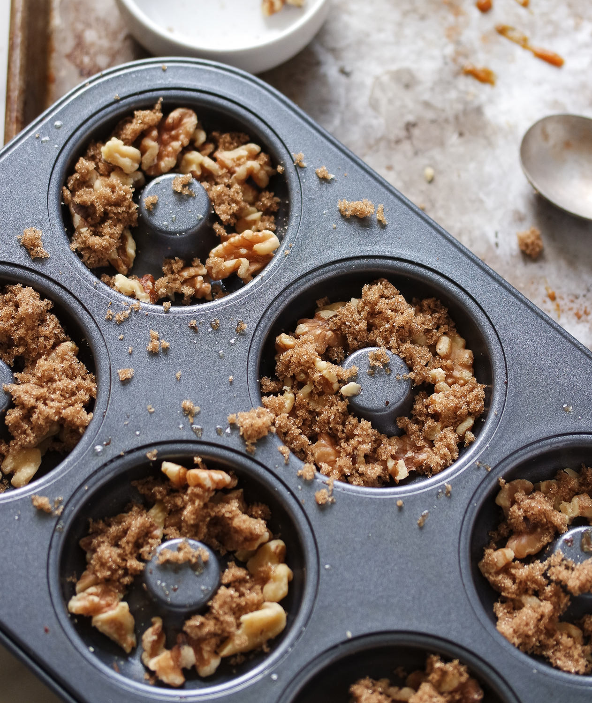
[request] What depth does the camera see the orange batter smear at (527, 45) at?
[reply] Around 38.0 cm.
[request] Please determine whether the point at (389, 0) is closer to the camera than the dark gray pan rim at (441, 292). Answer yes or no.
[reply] No.
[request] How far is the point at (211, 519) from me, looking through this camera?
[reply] Around 29.2 cm.
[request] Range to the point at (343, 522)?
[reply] Around 28.6 cm.
